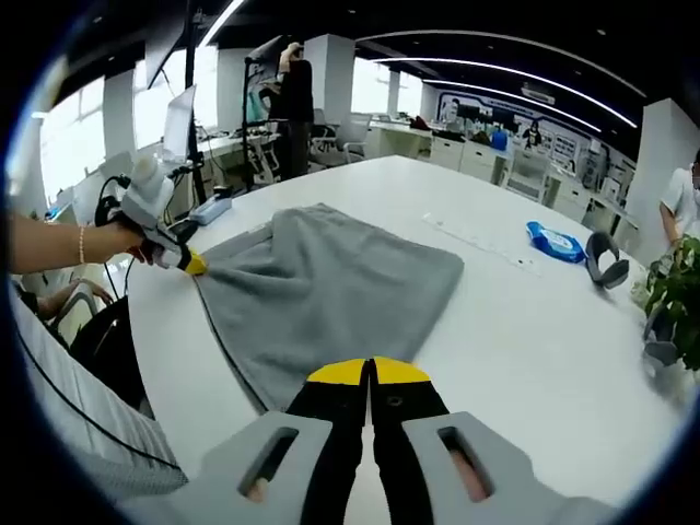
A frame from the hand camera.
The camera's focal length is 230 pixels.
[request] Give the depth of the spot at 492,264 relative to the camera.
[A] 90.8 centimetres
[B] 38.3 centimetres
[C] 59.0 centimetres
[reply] B
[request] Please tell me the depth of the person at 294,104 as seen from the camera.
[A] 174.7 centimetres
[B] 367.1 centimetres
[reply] A
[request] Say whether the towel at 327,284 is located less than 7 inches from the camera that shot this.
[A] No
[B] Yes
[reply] A
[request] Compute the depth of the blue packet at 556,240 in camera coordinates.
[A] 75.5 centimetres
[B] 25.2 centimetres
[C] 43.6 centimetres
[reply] C
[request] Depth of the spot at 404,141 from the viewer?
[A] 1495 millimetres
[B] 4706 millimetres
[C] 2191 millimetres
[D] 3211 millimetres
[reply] D
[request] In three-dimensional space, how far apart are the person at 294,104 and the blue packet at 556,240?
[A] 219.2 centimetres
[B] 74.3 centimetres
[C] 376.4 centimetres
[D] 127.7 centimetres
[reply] A
